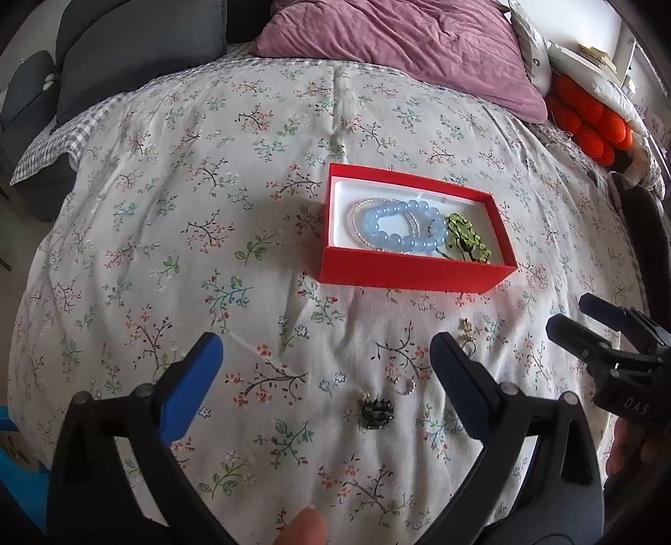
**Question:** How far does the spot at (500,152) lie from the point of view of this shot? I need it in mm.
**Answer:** About 338 mm.

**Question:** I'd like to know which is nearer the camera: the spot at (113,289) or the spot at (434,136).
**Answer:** The spot at (113,289) sits closer.

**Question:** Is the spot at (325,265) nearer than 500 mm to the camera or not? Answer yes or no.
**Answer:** yes

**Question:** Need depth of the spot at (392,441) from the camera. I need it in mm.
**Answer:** The spot at (392,441) sits about 159 mm away.

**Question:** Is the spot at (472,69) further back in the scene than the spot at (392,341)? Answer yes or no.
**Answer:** yes

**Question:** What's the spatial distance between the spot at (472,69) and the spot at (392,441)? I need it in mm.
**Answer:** My estimate is 747 mm.

